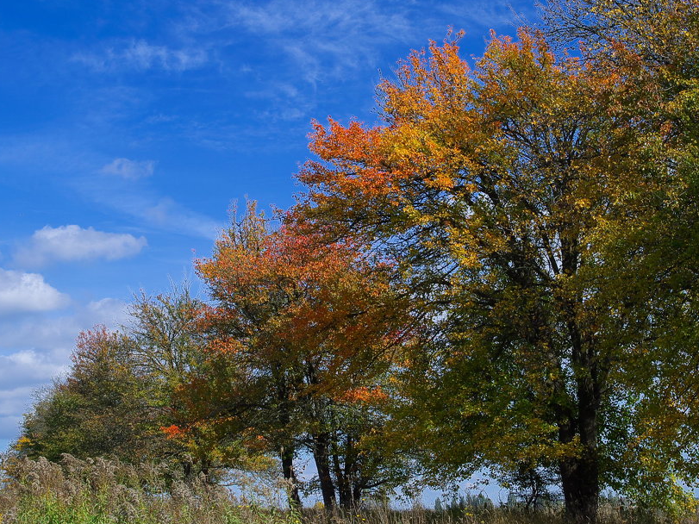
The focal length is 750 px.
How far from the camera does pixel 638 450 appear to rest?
53.7 feet

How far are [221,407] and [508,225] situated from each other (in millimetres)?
12380

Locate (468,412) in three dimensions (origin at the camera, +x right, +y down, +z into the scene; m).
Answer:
(2.64, 3.34, 16.54)

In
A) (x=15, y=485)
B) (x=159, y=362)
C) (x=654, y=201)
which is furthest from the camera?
(x=159, y=362)

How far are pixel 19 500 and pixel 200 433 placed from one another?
678 inches

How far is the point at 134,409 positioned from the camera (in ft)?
104

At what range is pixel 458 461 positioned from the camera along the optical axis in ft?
56.7

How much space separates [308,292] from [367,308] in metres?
7.43

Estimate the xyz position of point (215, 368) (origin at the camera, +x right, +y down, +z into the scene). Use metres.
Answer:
(-4.47, 3.57, 25.25)

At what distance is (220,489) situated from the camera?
944cm

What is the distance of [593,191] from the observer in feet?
52.2

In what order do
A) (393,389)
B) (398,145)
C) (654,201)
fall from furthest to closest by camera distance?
(393,389) > (398,145) > (654,201)

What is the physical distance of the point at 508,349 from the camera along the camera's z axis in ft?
58.6

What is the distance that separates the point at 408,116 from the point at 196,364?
1630 centimetres

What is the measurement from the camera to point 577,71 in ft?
59.3

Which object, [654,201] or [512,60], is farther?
[512,60]

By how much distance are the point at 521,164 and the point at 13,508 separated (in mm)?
12931

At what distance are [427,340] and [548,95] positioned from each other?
250 inches

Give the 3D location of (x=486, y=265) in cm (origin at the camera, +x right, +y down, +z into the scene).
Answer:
(327, 9, 1786)

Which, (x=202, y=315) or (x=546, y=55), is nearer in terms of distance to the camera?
(x=546, y=55)

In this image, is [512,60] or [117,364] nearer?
[512,60]

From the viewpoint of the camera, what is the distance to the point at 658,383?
1381 centimetres

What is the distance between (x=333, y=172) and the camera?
18.2m
